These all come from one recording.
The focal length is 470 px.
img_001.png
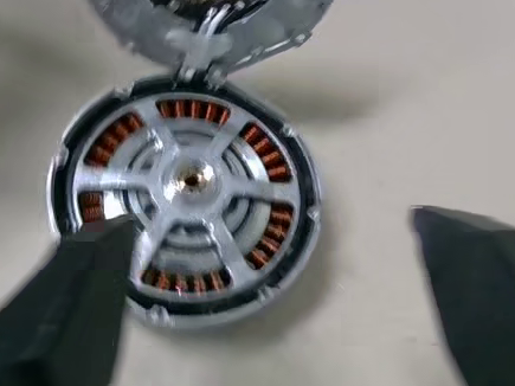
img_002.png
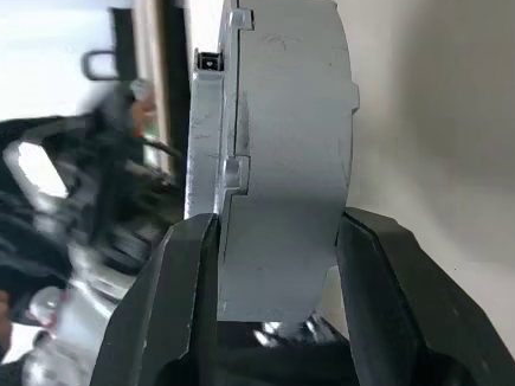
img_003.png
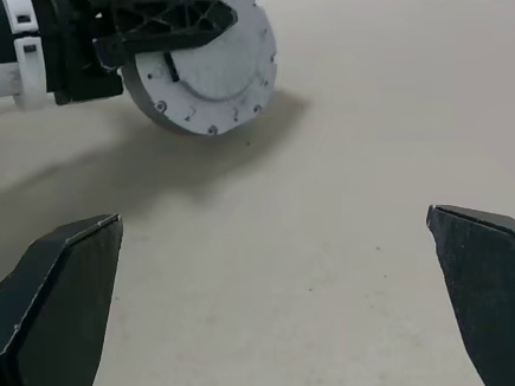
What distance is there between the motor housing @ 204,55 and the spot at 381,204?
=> Around 11.8 centimeters
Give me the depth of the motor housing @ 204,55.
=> Around 23.3 centimeters
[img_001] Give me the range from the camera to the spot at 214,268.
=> Around 14.6 centimeters
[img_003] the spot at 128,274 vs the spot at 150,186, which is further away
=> The spot at 150,186
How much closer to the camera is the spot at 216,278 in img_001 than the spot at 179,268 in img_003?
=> 7.0 centimeters
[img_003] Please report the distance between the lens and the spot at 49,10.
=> Around 19.3 centimeters
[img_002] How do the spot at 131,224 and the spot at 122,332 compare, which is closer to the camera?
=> The spot at 122,332
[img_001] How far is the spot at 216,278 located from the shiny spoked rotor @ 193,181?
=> Around 3.2 centimeters
